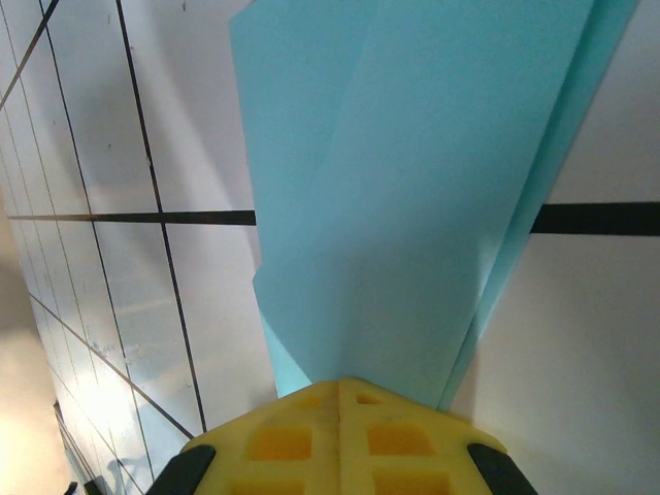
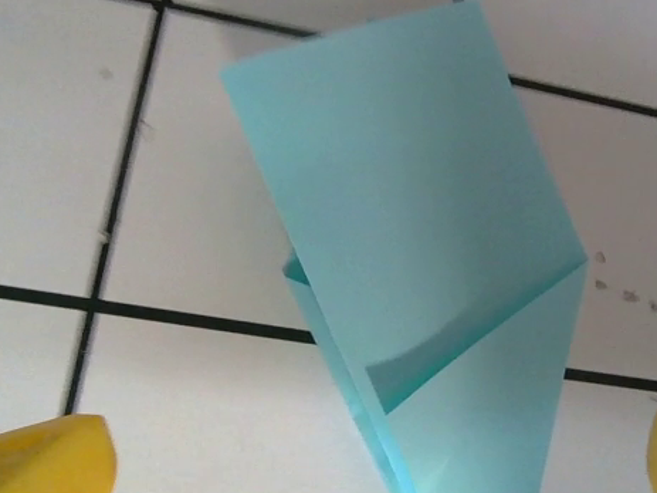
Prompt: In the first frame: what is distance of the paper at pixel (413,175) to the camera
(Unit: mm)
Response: 67

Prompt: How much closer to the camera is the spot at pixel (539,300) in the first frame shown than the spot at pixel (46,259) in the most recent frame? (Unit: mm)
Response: 114

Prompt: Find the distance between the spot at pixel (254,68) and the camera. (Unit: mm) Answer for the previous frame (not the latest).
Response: 92

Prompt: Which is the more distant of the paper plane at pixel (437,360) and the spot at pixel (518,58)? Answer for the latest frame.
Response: spot at pixel (518,58)

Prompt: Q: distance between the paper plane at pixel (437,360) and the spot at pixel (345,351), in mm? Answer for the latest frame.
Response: 30

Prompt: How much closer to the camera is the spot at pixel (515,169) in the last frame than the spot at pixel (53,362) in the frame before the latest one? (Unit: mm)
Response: 323

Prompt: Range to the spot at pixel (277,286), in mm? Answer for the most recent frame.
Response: 178

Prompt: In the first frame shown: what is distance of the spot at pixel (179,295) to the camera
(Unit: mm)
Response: 155

